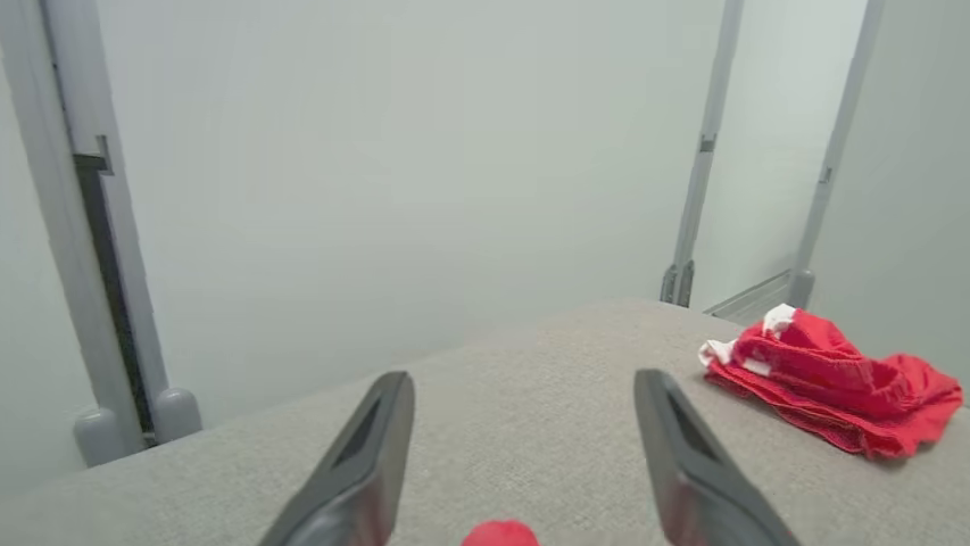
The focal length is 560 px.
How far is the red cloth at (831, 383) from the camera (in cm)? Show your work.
Physical size ≈ 15.5 cm
Endpoints: (734, 343), (943, 429)
Apparent size = √((943 − 734)² + (429 − 343)²) = 226 px
Depth = focal length × physical size / apparent size = 560 × 15.5 / 226 = 38.4 cm
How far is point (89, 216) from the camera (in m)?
0.507
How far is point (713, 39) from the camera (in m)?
1.030
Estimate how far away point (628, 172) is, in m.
1.017
